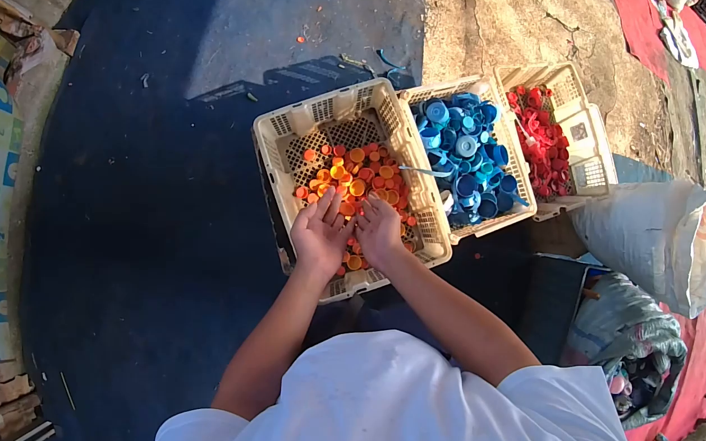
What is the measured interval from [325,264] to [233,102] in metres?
1.192

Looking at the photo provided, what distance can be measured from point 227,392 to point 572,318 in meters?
1.279

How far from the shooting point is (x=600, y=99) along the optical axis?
163.2 centimetres

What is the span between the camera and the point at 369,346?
0.399 meters

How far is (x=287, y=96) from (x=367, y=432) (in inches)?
57.22

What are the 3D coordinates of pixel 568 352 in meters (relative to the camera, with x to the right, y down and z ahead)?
(0.813, 0.491, 1.037)

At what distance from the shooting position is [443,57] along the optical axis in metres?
1.517

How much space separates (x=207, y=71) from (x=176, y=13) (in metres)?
0.464

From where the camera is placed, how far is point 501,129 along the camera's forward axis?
34.31 inches

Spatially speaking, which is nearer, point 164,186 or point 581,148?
point 581,148

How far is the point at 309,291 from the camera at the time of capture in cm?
51.3

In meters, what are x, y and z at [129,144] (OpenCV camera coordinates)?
(-1.089, -0.377, 1.403)

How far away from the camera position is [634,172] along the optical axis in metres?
1.611

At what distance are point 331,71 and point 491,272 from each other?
4.051 feet

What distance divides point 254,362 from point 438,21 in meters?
1.742

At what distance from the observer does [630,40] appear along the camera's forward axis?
1705mm

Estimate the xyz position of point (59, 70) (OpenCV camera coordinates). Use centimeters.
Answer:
(-163.9, -85.2, 126.8)

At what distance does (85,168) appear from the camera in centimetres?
139.6

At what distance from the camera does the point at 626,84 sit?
1.664 meters
